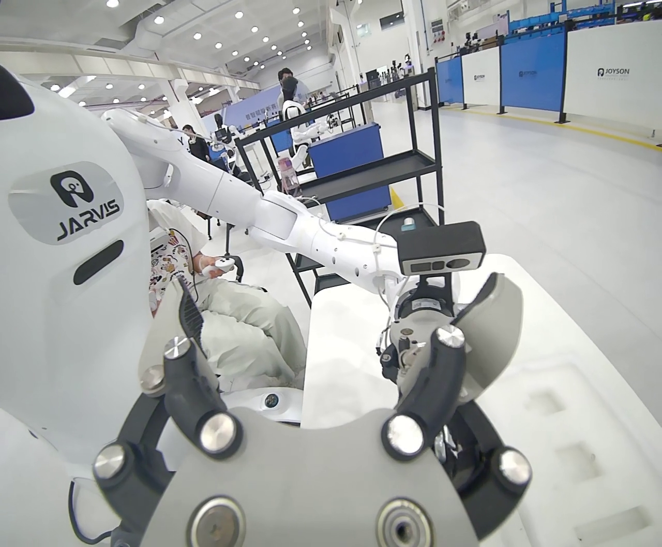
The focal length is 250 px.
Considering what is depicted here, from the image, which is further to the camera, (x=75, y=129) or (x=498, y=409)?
(x=498, y=409)

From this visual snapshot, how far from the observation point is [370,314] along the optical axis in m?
0.670

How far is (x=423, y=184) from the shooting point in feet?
7.312

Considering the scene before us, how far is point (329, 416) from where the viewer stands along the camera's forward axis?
49.4cm

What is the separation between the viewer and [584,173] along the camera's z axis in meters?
1.541

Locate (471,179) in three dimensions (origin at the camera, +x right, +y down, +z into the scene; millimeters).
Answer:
(1230, -678, 2000)

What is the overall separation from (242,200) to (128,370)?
0.324 meters

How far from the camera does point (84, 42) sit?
3.425 m

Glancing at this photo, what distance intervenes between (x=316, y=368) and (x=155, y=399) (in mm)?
560

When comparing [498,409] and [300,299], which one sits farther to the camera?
[300,299]

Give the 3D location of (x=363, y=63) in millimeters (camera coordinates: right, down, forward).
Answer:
(814, -3938, 4773)

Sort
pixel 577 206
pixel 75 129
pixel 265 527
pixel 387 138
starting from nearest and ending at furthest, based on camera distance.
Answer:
1. pixel 265 527
2. pixel 75 129
3. pixel 577 206
4. pixel 387 138

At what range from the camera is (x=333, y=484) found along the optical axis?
4.8 centimetres

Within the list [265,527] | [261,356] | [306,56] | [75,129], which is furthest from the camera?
[306,56]

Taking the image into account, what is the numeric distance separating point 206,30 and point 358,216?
5267 millimetres

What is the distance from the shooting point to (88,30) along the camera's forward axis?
3257 millimetres

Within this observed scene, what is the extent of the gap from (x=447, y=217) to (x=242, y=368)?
5.307 ft

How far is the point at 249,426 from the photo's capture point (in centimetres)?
6.0

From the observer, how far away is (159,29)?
398.2 centimetres

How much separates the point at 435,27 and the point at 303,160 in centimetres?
338.8

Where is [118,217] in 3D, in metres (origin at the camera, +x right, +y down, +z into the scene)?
(-0.221, -0.047, 0.260)

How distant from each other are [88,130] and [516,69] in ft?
12.595

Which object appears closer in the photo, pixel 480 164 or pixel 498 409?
pixel 498 409
